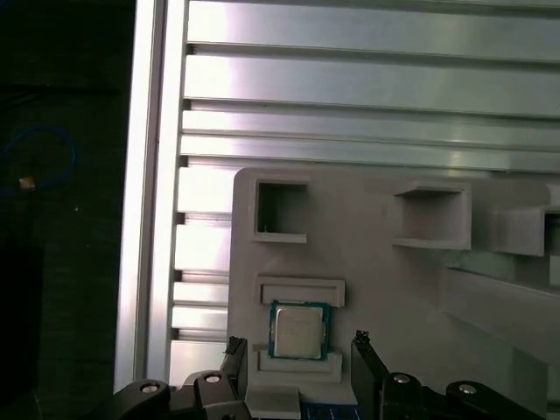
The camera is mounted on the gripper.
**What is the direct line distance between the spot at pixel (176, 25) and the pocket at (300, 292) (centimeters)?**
I get 20 centimeters.

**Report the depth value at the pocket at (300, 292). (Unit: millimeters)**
Roughly 222 millimeters.

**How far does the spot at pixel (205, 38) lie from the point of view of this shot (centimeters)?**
Looks like 24 centimeters.

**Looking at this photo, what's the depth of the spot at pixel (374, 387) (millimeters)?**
Its depth is about 111 millimeters.

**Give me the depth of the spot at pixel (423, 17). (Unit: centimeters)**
It's about 24 centimeters away.

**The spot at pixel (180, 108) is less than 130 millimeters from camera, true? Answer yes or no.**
No.

